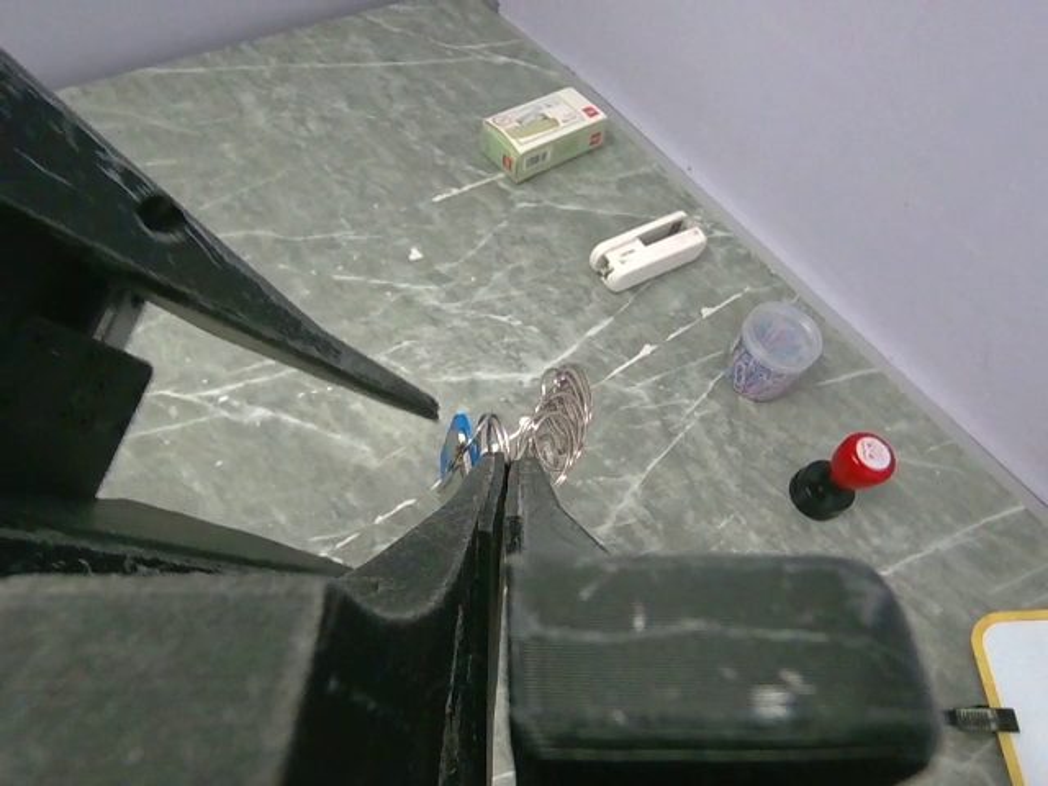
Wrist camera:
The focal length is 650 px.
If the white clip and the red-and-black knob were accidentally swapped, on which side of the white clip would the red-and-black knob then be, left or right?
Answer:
left
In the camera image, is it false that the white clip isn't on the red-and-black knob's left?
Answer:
yes
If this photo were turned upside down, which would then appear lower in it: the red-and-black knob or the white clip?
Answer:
the white clip
